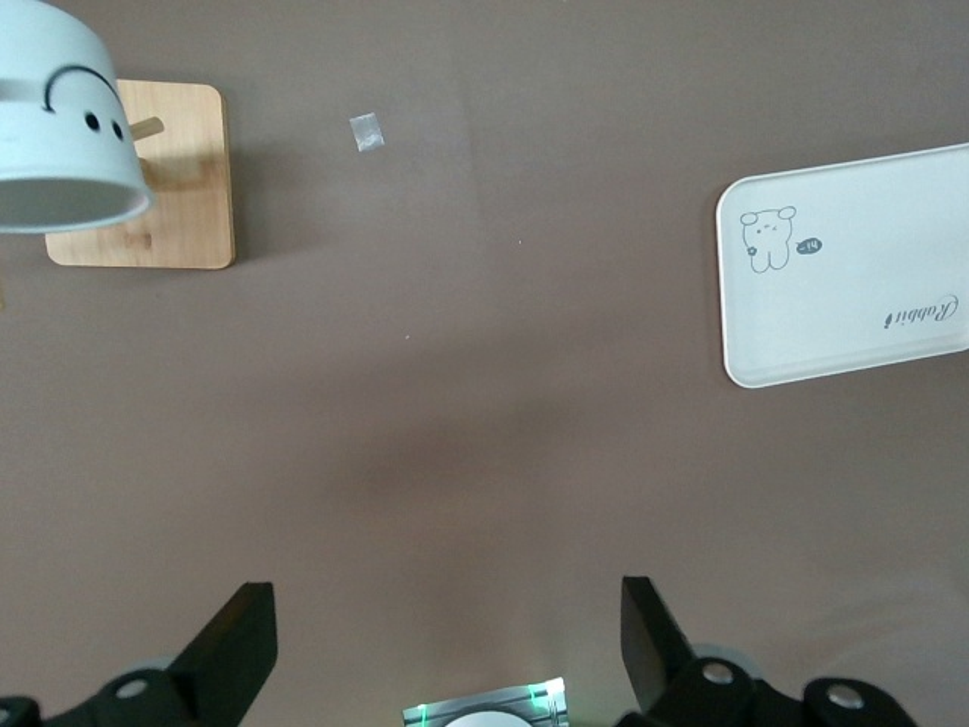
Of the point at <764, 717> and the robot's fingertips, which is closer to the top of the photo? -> the robot's fingertips
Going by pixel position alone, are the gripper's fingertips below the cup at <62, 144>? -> yes
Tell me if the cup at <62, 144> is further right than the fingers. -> no
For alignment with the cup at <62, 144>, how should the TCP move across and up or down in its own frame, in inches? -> 7.2 in left, 6.1 in up
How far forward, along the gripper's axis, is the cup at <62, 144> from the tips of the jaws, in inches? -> 4.5 in
